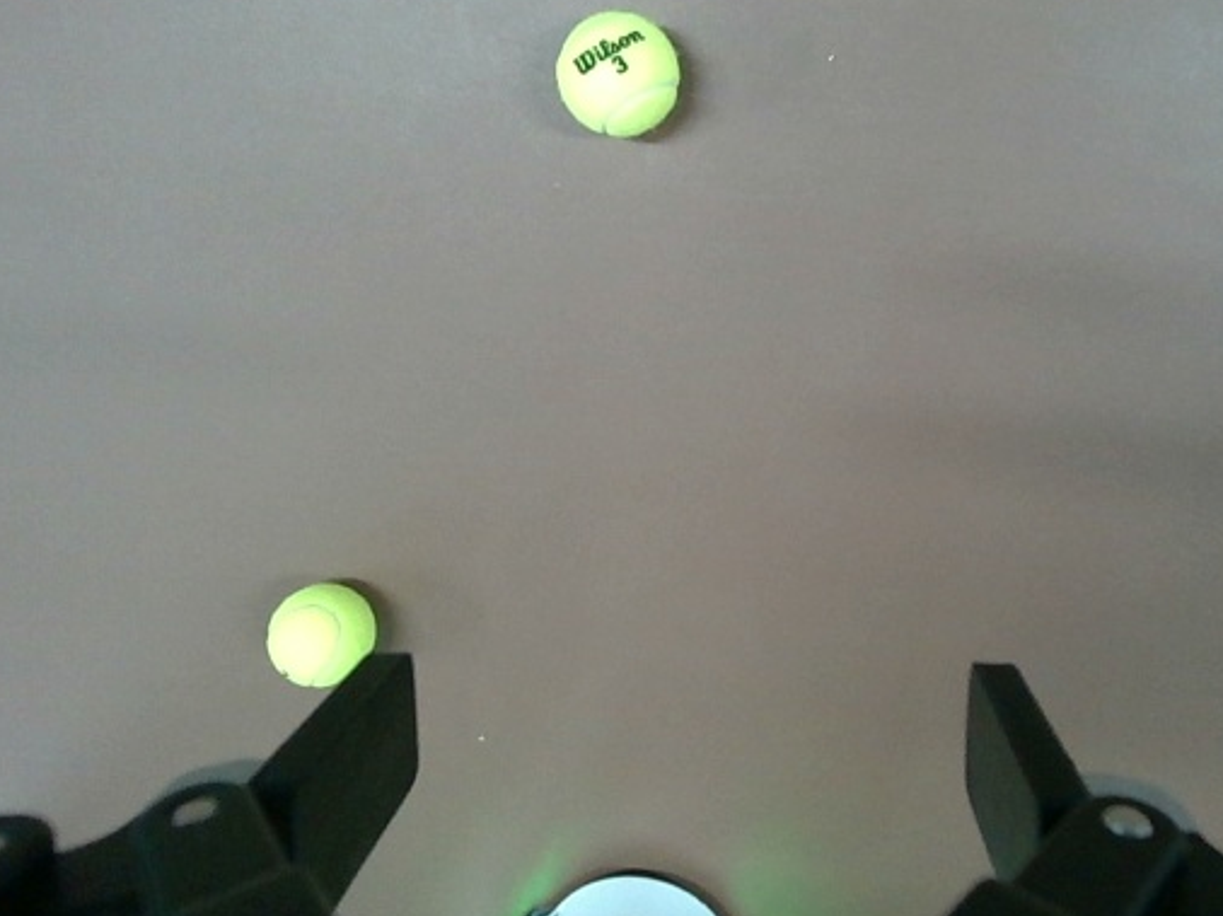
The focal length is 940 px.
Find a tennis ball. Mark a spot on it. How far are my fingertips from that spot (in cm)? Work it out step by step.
Where the fingertips would meet: pixel (693, 715), depth ~ 16.4 cm
Tennis ball: pixel (617, 66), depth ~ 50.7 cm
Forward = object depth - fingertip depth = 50.7 - 16.4 = 34.3 cm
Right of the fingertips ~ -6.3 cm
Down from the fingertips ~ -22.2 cm
Straight-line distance = sqrt(forward**2 + right**2 + down**2) = sqrt(34.3**2 + (-6.3)**2 + (-22.2)**2) = 41.3 cm
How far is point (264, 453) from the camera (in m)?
0.635
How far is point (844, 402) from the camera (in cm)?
60.7
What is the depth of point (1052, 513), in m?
0.618
